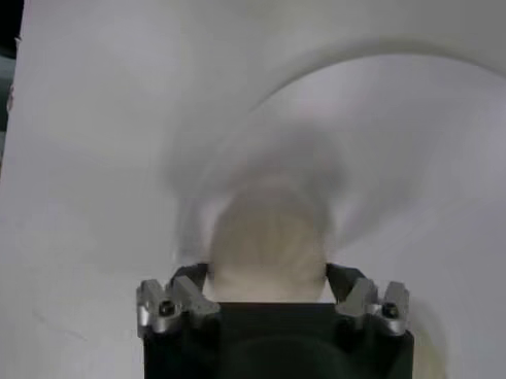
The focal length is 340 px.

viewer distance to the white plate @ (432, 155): 25 cm
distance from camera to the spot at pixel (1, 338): 25 cm
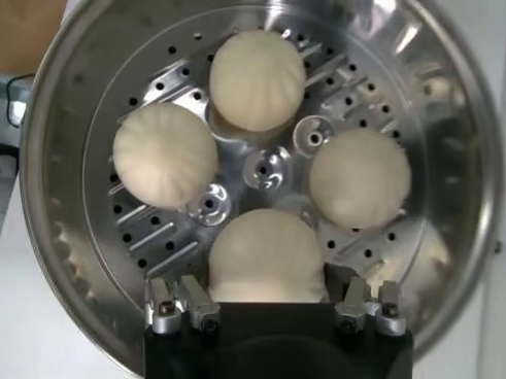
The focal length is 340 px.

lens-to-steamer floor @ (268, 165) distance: 28 cm
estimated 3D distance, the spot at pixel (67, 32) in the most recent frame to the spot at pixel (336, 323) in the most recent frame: 22 cm
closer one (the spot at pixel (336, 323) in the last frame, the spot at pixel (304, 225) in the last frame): The spot at pixel (336, 323) in the last frame
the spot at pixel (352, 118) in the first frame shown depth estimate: 24 cm
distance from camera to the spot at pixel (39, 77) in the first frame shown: 26 cm
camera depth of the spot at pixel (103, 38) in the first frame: 26 cm
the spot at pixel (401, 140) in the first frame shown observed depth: 25 cm
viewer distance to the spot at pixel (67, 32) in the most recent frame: 20 cm
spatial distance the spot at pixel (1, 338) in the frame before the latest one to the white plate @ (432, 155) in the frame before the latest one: 35 cm
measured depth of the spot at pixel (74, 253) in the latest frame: 22 cm
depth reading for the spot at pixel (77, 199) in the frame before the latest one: 25 cm
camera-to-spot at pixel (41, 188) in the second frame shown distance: 20 cm
